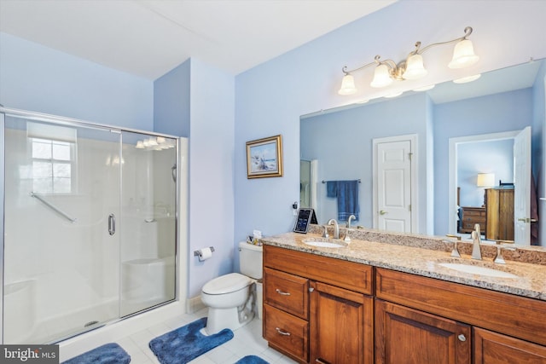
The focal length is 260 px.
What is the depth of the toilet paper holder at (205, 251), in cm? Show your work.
Edges: (193, 255), (214, 250)
Physical size ≈ 21.3 cm
Size in the image = √((214 - 193)² + (255 - 250)²) = 22 px
Depth = focal length × physical size / size in the image = 260 × 21.3 / 22 = 251.7 cm
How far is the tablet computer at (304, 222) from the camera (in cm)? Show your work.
Edges: (305, 208), (305, 233)
Physical size ≈ 22.4 cm
Size in the image = 233 - 208 = 25 px
Depth = focal length × physical size / size in the image = 260 × 22.4 / 25 = 233.0 cm
